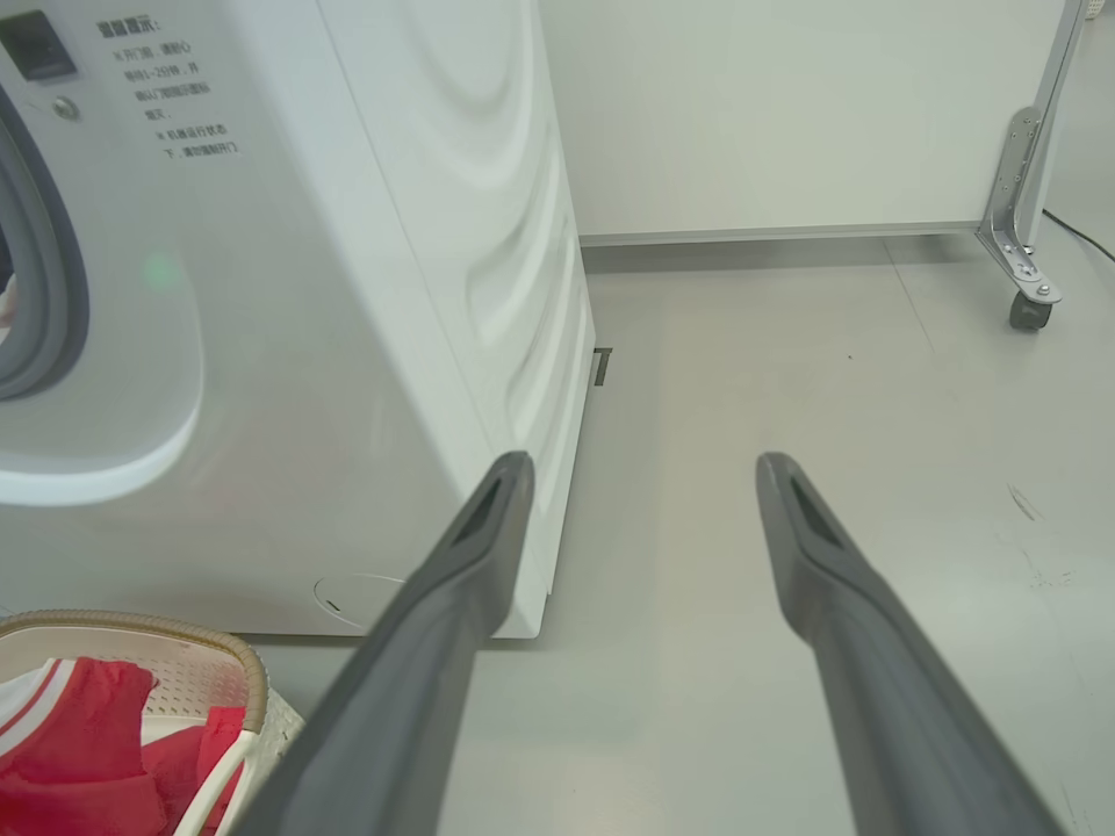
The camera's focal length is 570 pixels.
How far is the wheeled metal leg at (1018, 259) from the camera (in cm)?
74.1
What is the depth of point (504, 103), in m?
0.397
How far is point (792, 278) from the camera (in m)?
0.848
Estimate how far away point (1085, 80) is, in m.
1.388
